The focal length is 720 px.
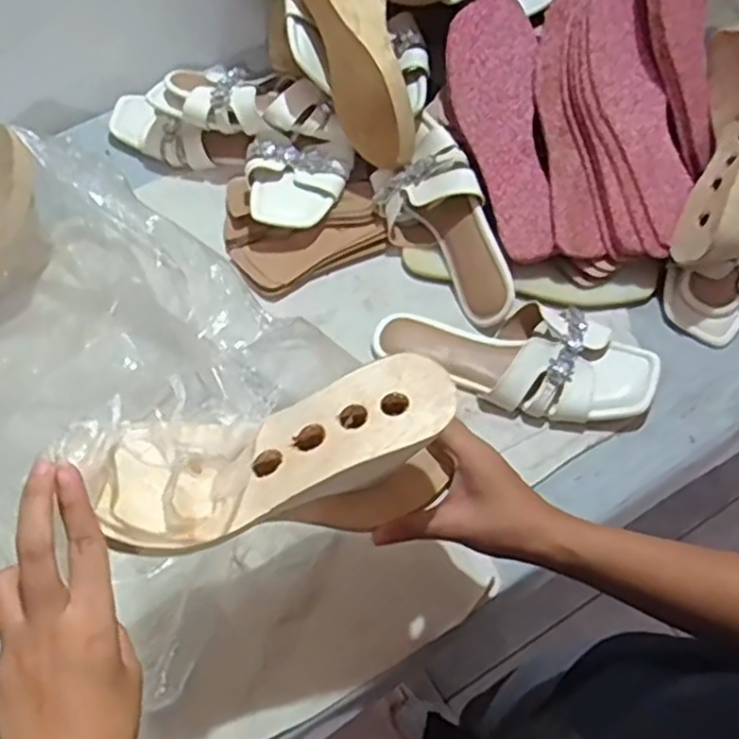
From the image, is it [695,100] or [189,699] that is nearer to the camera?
[189,699]

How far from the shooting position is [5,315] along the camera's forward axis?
2.254ft

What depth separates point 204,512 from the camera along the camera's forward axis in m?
0.408

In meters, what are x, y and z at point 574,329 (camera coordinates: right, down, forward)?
(0.178, -0.035, 0.627)

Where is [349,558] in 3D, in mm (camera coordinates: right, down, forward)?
(-16, 148, 560)

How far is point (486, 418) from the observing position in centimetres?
63.2

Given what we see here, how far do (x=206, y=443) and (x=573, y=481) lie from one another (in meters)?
0.326

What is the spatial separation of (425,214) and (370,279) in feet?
0.265

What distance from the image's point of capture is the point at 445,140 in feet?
2.237

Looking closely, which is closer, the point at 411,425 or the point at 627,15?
the point at 411,425

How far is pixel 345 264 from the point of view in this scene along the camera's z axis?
0.710 meters

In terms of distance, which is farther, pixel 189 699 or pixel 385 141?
pixel 385 141

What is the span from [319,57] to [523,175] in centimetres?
22.2

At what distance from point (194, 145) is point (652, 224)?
1.542 feet

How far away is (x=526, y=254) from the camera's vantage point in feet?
2.197

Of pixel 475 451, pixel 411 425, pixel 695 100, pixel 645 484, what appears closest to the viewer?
pixel 411 425

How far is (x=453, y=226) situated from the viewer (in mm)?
677

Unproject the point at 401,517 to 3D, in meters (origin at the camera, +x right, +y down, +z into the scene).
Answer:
(0.020, 0.093, 0.451)

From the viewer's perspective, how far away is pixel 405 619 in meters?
0.544

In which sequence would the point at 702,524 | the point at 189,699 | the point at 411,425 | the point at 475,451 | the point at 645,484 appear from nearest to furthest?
1. the point at 411,425
2. the point at 475,451
3. the point at 189,699
4. the point at 645,484
5. the point at 702,524

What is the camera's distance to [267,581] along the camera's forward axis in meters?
0.553

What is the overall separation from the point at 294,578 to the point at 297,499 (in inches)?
7.04

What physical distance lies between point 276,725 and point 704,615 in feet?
0.992
